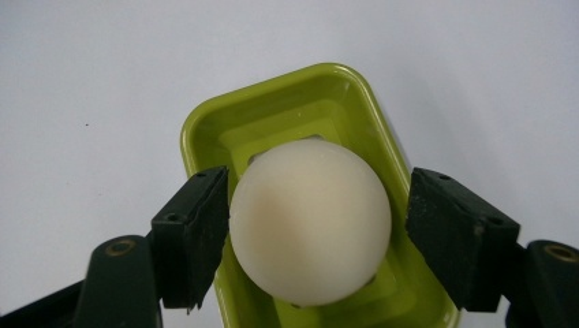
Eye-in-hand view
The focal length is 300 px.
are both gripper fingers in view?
Yes, one finger shows on each side of the photo.

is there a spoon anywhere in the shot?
No, there's no spoon in view.

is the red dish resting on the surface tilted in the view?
The dish is green rather than red, and it does sit at an angle in the view.

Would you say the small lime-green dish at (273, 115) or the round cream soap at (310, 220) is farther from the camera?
The small lime-green dish.

